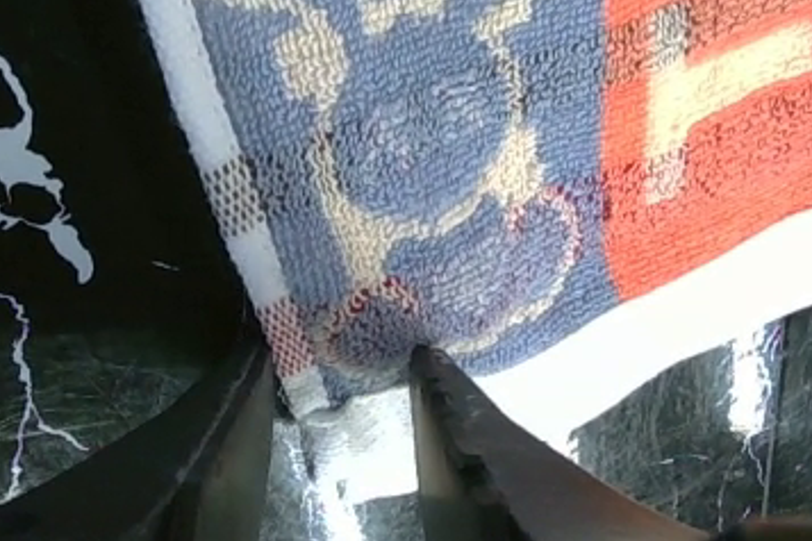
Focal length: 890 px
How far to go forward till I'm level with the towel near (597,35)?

~3.6 cm

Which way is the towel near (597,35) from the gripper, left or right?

Right

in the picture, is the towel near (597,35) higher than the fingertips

Yes

